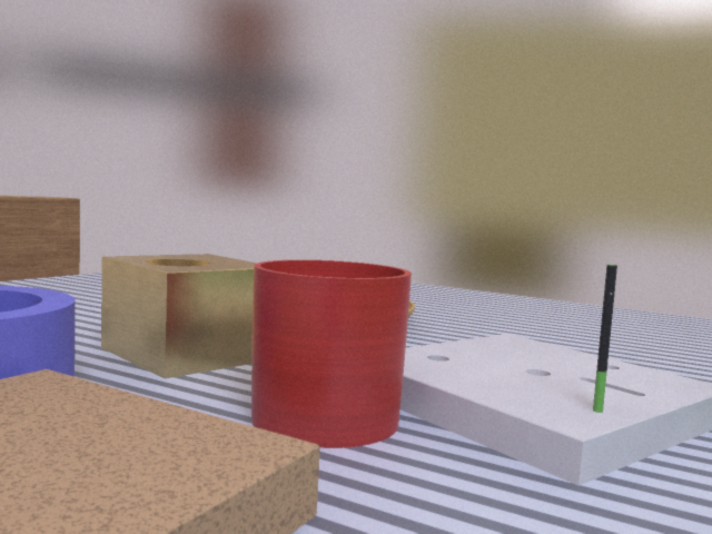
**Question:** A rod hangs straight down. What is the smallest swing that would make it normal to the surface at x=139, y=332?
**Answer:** 90 deg

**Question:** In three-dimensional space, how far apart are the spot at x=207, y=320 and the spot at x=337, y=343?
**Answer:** 5.3 in

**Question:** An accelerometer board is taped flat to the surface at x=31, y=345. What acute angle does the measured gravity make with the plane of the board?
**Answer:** 0 deg

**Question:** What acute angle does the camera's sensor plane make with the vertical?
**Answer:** 6 deg

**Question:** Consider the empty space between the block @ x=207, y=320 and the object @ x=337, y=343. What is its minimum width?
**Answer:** 2.6 in

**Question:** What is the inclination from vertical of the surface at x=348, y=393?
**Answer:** 1 deg

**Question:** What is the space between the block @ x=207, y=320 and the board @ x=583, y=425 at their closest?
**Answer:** 2.8 in

